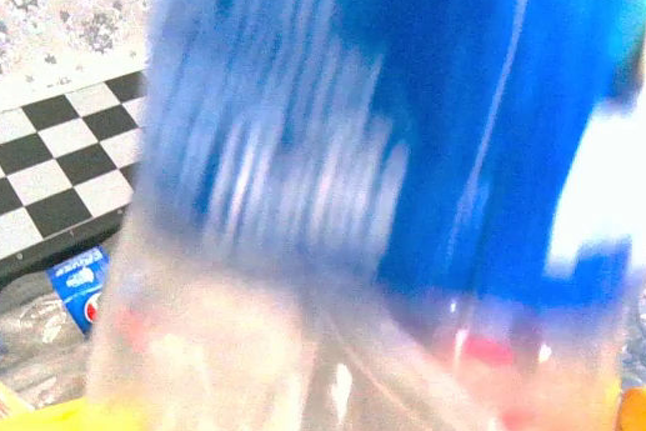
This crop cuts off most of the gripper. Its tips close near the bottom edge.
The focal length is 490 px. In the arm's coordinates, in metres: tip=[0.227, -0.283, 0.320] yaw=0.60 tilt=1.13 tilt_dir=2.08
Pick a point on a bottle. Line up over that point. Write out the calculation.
Bottle: pixel (46, 309)
Spot straight below the gripper: below the picture
Error right in the picture ≈ -0.194 m
Error up in the picture ≈ 0.142 m
Picture right, in the arm's axes = (cos(yaw), sin(yaw)) = (cos(0.60), sin(0.60)) = (0.825, 0.565)
Picture up, in the arm's axes = (-sin(yaw), cos(yaw)) = (-0.565, 0.825)
Move = error right × picture right + error up × picture up = -0.194 × (0.825, 0.565) + 0.142 × (-0.565, 0.825) = (-0.240, 0.008) m
New position = tip + move = (0.227, -0.283) + (-0.240, 0.008) = (-0.013, -0.275) m
Length of the move = √((-0.240)² + 0.008²) = 0.240 m
Already lined up (within 0.02 m)? 0.240 ≥ 0.02, so no
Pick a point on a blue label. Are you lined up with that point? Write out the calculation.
Blue label: pixel (78, 277)
Spot straight below the gripper: below the picture
Error right in the picture ≈ -0.176 m
Error up in the picture ≈ 0.163 m
Picture right, in the arm's axes = (cos(yaw), sin(yaw)) = (cos(0.60), sin(0.60)) = (0.825, 0.565)
Picture up, in the arm's axes = (-sin(yaw), cos(yaw)) = (-0.565, 0.825)
Move = error right × picture right + error up × picture up = -0.176 × (0.825, 0.565) + 0.163 × (-0.565, 0.825) = (-0.237, 0.035) m
New position = tip + move = (0.227, -0.283) + (-0.237, 0.035) = (-0.010, -0.248) m
Length of the move = √((-0.237)² + 0.035²) = 0.240 m
Lined up (within 0.02 m)? 0.240 ≥ 0.02, so no
